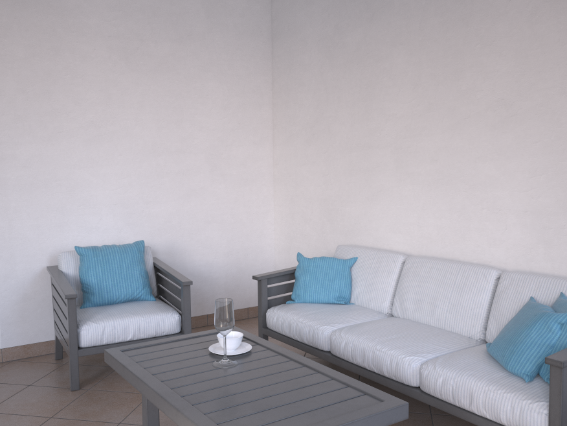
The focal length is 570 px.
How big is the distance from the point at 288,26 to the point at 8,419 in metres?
3.56

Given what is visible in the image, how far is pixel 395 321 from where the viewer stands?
339 centimetres

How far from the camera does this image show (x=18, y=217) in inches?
155

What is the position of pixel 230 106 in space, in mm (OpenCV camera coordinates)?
(-453, -899, 4850)

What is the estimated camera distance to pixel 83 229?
4206mm

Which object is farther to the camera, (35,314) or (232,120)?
(232,120)

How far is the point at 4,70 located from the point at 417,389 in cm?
330

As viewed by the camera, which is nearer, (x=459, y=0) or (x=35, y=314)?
(x=459, y=0)

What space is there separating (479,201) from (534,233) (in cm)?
38

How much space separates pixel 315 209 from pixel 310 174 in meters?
0.29

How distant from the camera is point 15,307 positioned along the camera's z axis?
156 inches

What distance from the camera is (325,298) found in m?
3.82

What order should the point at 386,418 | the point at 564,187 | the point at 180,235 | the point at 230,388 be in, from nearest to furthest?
the point at 386,418, the point at 230,388, the point at 564,187, the point at 180,235

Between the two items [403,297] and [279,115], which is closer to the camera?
[403,297]

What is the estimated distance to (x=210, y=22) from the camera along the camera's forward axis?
470 cm

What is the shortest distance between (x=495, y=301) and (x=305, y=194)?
2.05m

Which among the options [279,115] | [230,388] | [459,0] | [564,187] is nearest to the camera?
[230,388]

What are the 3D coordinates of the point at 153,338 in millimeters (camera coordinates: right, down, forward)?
(-835, 804, 3667)

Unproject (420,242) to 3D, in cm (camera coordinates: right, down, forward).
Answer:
(89, 19, 377)

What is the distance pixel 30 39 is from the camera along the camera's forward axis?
3928mm

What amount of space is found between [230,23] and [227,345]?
10.2 ft

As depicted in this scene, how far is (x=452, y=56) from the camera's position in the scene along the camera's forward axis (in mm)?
3487

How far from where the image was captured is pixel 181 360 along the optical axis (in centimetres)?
256
